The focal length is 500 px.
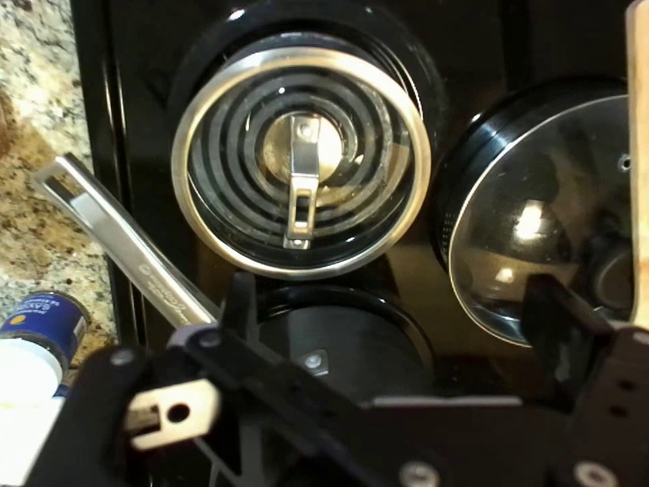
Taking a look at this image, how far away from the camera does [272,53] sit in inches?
11.46

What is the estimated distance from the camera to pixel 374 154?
336 mm

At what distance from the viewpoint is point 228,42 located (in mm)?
305

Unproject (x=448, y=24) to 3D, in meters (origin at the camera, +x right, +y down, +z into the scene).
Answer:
(0.081, -0.144, 0.332)

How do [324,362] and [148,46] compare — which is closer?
[148,46]

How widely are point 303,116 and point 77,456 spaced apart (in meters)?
0.264

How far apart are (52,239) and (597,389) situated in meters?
0.440

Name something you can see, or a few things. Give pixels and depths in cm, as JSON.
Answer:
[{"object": "dark knob", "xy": [615, 278], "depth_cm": 32.9}]

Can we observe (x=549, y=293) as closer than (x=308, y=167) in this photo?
Yes

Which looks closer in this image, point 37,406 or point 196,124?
point 196,124

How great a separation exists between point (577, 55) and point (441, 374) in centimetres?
29.3

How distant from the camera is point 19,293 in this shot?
0.449 m

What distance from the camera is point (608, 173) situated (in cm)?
33.8

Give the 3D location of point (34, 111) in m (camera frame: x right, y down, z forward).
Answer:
(-0.223, -0.102, 0.370)

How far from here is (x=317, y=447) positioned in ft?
0.255

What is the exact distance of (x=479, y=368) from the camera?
1.578ft

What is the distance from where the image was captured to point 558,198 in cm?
34.7

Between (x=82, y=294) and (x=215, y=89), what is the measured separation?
0.265 m
